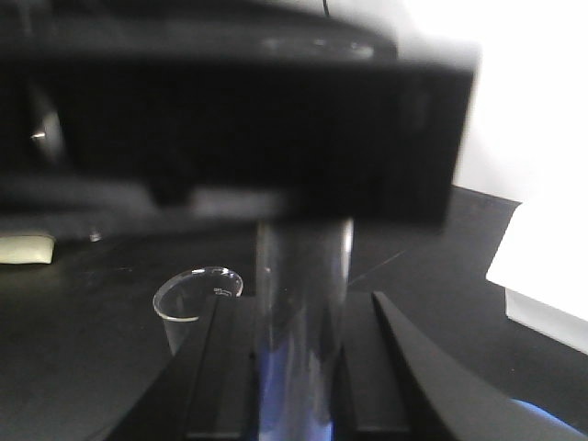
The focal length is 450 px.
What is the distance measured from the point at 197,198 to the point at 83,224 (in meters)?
0.016

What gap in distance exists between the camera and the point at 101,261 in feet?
2.364

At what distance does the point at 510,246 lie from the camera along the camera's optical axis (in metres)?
0.443

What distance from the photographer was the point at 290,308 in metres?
0.084

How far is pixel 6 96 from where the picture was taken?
0.054 metres

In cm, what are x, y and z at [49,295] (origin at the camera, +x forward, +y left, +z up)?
(64.9, 34.8, -12.3)

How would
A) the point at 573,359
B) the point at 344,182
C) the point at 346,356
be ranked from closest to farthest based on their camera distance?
the point at 344,182
the point at 346,356
the point at 573,359

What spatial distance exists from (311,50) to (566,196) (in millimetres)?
721

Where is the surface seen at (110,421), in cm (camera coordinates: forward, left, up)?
(42.6, 17.1, -19.7)

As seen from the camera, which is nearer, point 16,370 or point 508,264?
point 508,264

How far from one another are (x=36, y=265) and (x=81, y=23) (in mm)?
786

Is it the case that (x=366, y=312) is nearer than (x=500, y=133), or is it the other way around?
(x=366, y=312)

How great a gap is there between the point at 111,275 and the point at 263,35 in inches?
26.12

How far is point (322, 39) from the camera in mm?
79

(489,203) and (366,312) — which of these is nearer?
(366,312)

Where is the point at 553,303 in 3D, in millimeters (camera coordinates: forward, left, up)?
(409, -229, -85)

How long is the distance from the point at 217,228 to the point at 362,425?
39 mm

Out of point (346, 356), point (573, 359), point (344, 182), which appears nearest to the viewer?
point (344, 182)

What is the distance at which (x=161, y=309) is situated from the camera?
39.2 cm

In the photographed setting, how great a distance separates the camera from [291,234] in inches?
3.07

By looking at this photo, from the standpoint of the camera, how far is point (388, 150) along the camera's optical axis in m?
0.060

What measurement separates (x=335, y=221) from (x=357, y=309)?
4.2 cm

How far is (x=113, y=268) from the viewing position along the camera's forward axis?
69.6 centimetres
